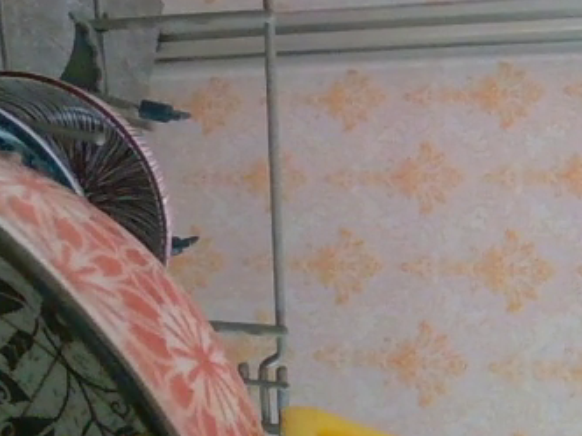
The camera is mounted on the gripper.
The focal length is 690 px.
How distant is the spot at (307, 105) from the spot at (361, 191) (cm)? -> ~9.2cm
How far is the spot at (361, 191) from me, looking through this camera (cm)? -> ~54.7cm
Depth estimate for the spot at (307, 105), please. In cm, please. -> ~58.2cm
